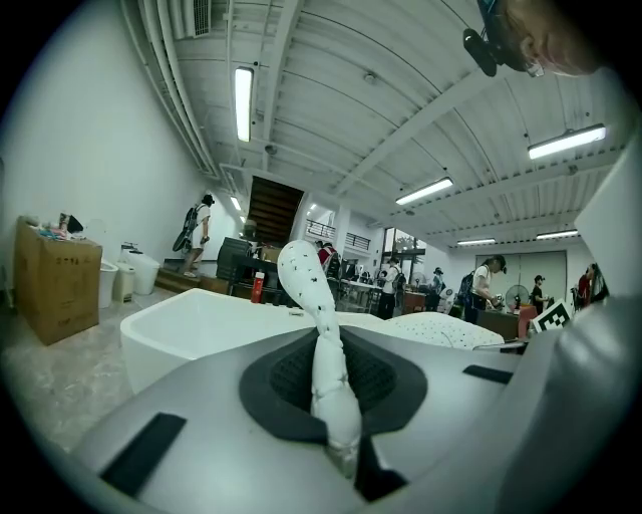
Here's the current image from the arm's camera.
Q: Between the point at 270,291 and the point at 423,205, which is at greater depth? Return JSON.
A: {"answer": "point at 423,205"}
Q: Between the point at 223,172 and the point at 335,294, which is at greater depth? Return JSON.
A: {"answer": "point at 223,172"}
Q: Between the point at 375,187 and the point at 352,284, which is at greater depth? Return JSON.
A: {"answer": "point at 352,284"}
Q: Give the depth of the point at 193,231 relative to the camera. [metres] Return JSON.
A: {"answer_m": 2.25}
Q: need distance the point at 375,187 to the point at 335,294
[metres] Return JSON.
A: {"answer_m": 2.22}
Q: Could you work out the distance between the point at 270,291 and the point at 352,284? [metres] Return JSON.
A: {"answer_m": 1.73}
